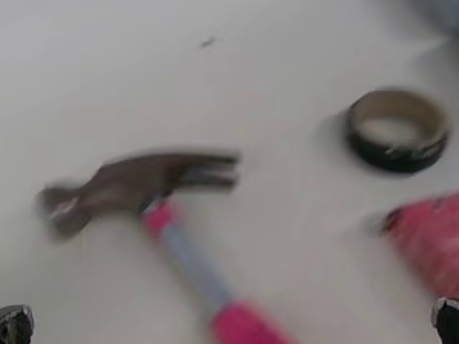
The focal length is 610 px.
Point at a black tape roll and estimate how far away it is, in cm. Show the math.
Location: (409, 108)
Opposite edges: (348, 114), (445, 146)
Size in pixels = √((445 − 348)² + (146 − 114)²) = 102 px
Actual size ≈ 3.8 cm
Distance from the camera = focal length × actual size / size in pixels = 610 × 3.8 / 102 = 22.7 cm
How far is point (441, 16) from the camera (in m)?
0.299
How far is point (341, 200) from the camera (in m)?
0.220
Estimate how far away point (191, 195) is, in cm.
22.0
